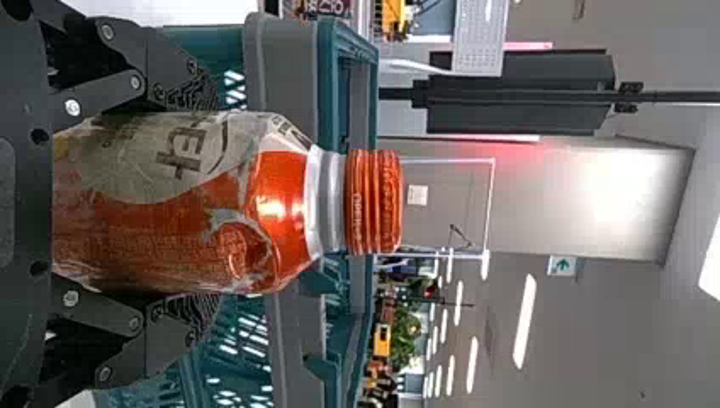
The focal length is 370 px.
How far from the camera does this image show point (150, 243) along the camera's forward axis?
0.125m

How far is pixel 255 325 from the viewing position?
1.157 ft

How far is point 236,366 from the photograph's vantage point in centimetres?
34.9

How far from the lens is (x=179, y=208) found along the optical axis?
12.1 cm

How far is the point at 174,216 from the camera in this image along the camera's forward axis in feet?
0.398

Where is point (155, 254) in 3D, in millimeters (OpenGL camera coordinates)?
(-70, -18, -126)

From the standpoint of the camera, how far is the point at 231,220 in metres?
0.119

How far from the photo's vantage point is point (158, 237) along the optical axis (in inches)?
4.85

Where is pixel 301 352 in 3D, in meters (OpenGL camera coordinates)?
(-0.047, -0.121, -0.295)

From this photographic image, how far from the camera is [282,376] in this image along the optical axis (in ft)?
0.976

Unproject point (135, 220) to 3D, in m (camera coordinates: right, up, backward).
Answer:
(-0.077, -0.006, -0.124)

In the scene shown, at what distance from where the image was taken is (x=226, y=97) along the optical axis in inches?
10.86
